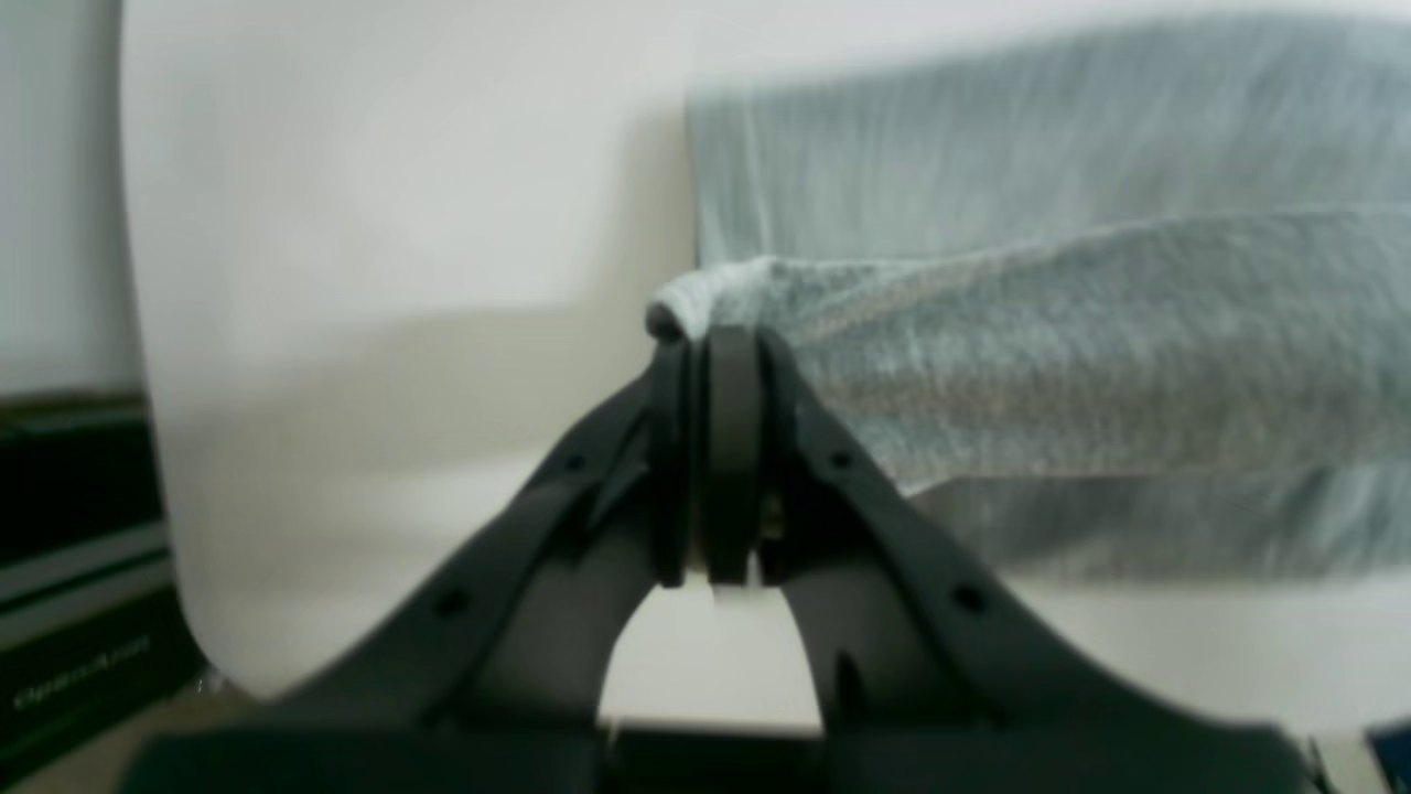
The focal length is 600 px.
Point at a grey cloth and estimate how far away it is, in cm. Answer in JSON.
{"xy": [1061, 238], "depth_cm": 16.4}
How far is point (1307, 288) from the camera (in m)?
0.16
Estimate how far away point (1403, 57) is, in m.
0.15
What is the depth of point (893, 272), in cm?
16.8
